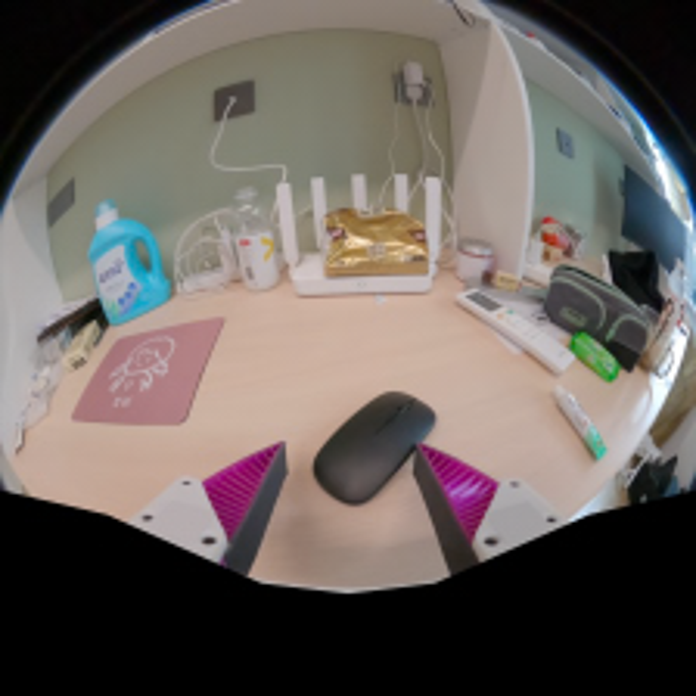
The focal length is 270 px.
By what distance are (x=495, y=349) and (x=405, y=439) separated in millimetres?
186

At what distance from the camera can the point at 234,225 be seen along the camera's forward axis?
491 millimetres

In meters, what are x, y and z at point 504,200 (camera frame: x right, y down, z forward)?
(0.272, -0.255, 0.362)

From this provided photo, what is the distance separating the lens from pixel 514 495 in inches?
3.30

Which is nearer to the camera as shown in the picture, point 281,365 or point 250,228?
point 281,365

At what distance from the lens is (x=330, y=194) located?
1.641 feet

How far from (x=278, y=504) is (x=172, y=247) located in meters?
0.586

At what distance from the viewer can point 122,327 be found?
0.422m

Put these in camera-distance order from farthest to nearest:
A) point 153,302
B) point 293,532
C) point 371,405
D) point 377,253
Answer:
point 153,302 → point 377,253 → point 371,405 → point 293,532

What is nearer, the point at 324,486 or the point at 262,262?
the point at 324,486

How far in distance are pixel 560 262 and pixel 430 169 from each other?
1.490 ft

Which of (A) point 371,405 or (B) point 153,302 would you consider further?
(B) point 153,302

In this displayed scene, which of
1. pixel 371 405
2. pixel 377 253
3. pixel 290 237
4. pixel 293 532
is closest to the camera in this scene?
pixel 293 532

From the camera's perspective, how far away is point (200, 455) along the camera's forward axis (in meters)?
0.208

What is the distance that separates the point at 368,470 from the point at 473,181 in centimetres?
54.5

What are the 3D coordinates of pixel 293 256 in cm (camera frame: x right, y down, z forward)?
(-9.4, -15.5, 44.1)

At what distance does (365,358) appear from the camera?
0.988ft

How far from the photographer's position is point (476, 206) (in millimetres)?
448

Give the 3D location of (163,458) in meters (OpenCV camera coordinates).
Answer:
(-0.180, 0.108, 0.200)

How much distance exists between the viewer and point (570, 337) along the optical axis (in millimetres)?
302

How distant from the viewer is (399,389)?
262mm

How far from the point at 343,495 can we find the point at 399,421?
6.9 centimetres

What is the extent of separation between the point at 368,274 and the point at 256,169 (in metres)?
0.336
